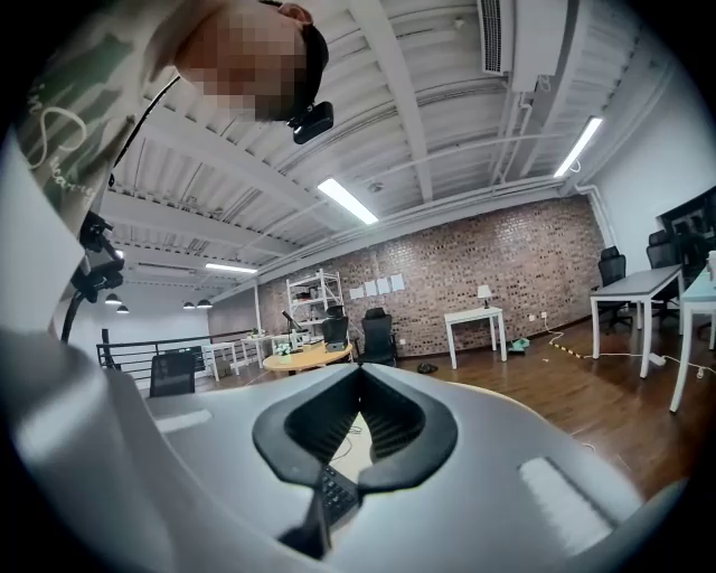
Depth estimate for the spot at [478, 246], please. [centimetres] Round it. 253 cm
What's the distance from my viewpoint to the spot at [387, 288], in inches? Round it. 124 in
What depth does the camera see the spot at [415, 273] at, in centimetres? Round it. 295 cm
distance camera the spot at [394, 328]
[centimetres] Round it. 306 cm
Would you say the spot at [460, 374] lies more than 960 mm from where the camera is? Yes
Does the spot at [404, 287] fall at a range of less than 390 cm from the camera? Yes
